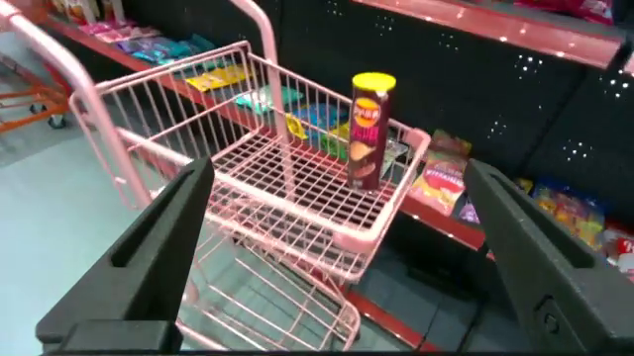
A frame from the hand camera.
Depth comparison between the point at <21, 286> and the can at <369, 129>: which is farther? the point at <21, 286>
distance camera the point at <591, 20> 58.9 centimetres
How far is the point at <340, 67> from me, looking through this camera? 103.7 centimetres
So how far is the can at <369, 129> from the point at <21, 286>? 123.1 centimetres
